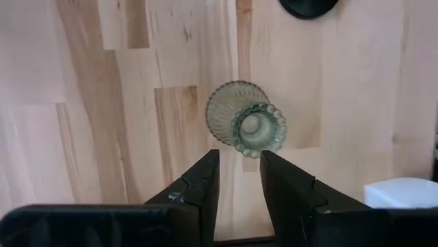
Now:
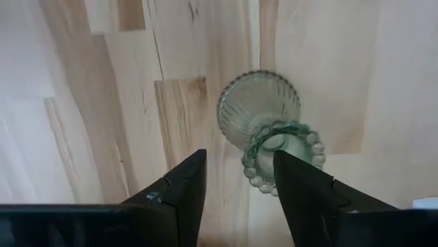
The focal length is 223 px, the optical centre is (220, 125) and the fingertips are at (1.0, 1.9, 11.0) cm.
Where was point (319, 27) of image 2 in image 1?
[281, 48]
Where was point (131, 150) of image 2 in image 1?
[131, 148]
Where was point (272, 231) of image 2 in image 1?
[253, 221]
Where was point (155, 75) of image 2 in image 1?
[155, 83]
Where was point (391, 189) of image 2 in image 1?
[345, 176]
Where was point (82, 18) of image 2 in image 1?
[98, 39]
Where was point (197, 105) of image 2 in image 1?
[189, 108]
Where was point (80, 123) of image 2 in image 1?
[86, 125]
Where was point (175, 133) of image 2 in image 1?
[170, 132]
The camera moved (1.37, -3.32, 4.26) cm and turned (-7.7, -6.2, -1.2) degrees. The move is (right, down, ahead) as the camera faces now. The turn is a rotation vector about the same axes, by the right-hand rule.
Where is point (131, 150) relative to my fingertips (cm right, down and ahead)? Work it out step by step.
Same point in image 1: (131, 148)
Lens distortion: small
Corrected for the turn = (131, 148) rotated by (7.7, 6.2, 1.2) degrees = (158, 116)
Parallax in y = 116 − 150 = -34 px
Pixels from centre = 116 − 125 = -9 px
Depth = (focal length × move down − pixels from centre × move ahead) ÷ parallax = (223 × (-3.32) − (-9) × 4.26) ÷ (-34) = (-740.36 − (-38.34)) ÷ (-34) = -702.02 ÷ (-34) = 20.6 cm
Right of the camera = (x − centre x) × depth ÷ focal length = (131 − 220) × 20.6 ÷ 223 = -8.2 cm
Down from the camera = (y − centre y) × depth ÷ focal length = (150 − 125) × 20.6 ÷ 223 = 2.3 cm
Offset = (right, down, depth) − fingertips = (-8.2, 2.3, 20.6) − (1.0, 1.9, 11.0) = (-9.2, 0.4, 9.6) cm
Would the fingertips close on that exact spot? no
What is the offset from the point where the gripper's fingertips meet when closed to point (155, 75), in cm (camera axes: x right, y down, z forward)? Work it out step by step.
Same point in image 1: (155, 83)
Lens distortion: small
Corrected for the turn = (155, 83) rotated by (7.7, 6.2, 1.2) degrees = (180, 51)
Parallax in x = 180 − 155 = 25 px
Pixels from centre = 180 − 220 = -40 px
Depth = (focal length × move right − pixels from centre × move ahead) ÷ parallax = (223 × 1.37 − (-40) × 4.26) ÷ 25 = (305.51 − (-170.4)) ÷ 25 = 475.91 ÷ 25 = 19.0 cm
Right of the camera = (x − centre x) × depth ÷ focal length = (155 − 220) × 19.0 ÷ 223 = -5.5 cm
Down from the camera = (y − centre y) × depth ÷ focal length = (75 − 125) × 19.0 ÷ 223 = -4.3 cm
Offset = (right, down, depth) − fingertips = (-5.5, -4.3, 19.0) − (1.0, 1.9, 11.0) = (-6.5, -6.2, 8.0) cm
Would the fingertips close on that exact spot? no
